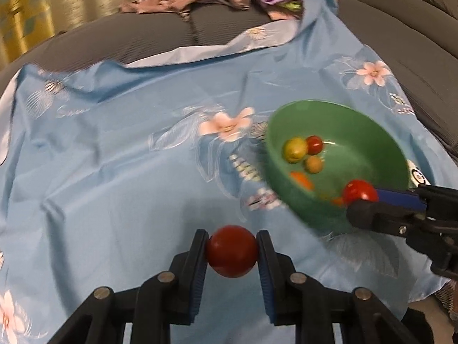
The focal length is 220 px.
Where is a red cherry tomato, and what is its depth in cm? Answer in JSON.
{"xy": [231, 250], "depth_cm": 10.2}
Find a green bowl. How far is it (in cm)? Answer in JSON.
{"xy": [358, 149], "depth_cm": 31.5}
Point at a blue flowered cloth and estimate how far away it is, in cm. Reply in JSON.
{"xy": [121, 161], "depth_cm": 28.3}
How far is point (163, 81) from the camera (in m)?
0.479
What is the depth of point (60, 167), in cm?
26.6
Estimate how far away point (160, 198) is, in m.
0.275
